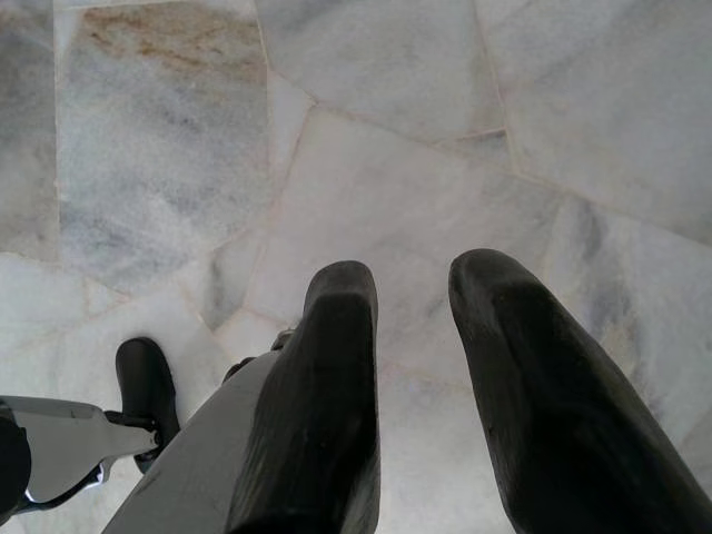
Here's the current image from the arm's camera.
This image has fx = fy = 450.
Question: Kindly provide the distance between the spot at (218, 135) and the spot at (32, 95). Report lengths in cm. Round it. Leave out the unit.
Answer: 28

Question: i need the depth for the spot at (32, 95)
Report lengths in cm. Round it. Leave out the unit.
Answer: 65

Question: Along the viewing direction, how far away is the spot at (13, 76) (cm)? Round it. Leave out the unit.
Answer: 65

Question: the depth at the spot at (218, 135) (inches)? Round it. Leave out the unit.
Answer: 25

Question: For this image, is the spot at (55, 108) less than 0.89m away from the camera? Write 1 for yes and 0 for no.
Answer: 1

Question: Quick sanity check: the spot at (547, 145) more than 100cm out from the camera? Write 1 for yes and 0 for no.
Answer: 0

